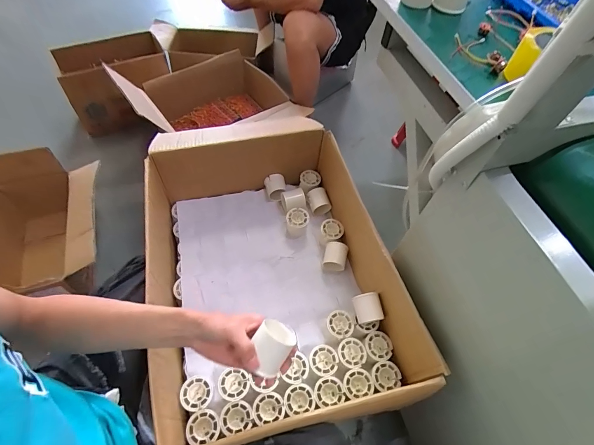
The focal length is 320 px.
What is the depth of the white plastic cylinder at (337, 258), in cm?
75.8
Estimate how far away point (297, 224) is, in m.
0.783
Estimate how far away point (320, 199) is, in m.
0.818
